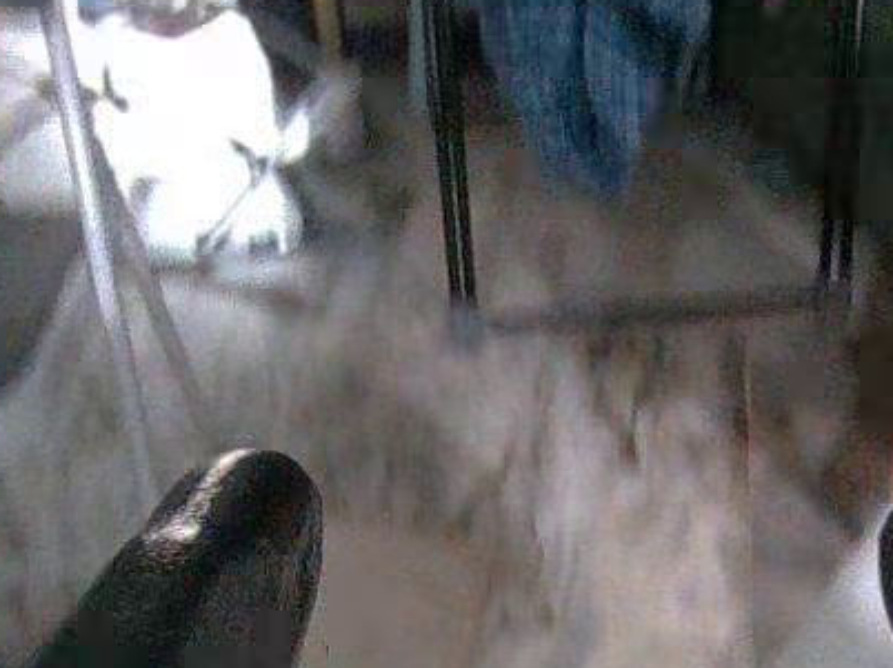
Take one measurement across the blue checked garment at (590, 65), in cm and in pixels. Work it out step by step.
Real span: about 14.9 cm
Edges: (492, 65), (678, 65)
Apparent span = 678 - 492 = 186 px
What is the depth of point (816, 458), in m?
1.120
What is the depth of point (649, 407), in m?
1.178
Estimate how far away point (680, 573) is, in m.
0.984
